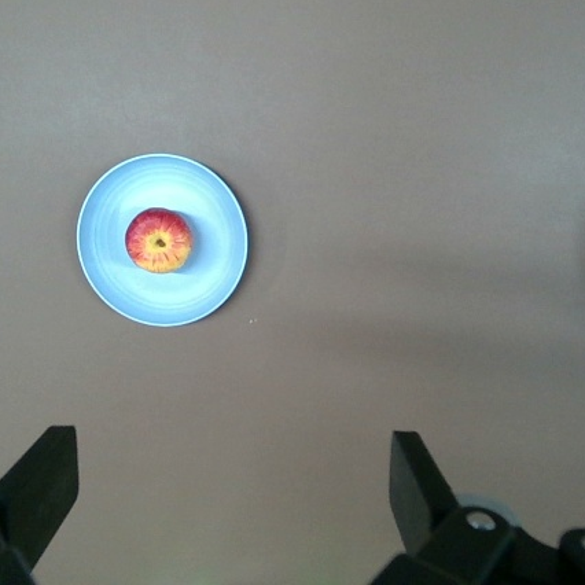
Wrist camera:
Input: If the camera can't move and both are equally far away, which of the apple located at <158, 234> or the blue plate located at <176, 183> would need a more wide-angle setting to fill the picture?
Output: The blue plate
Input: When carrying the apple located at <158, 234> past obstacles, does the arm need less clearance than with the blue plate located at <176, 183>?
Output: Yes
